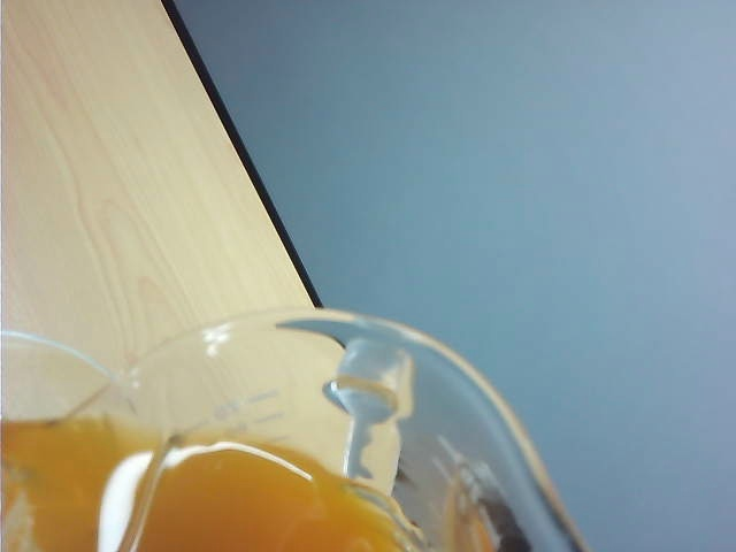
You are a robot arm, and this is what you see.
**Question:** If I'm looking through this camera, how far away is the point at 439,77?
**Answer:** 147.8 cm

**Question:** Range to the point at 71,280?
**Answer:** 34.9 cm

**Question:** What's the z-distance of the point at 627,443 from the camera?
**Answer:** 151.9 cm

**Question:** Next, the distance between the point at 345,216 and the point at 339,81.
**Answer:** 42.2 cm

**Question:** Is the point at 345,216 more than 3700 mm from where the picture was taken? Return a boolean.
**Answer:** false

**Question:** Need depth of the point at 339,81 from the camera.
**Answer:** 162.0 cm

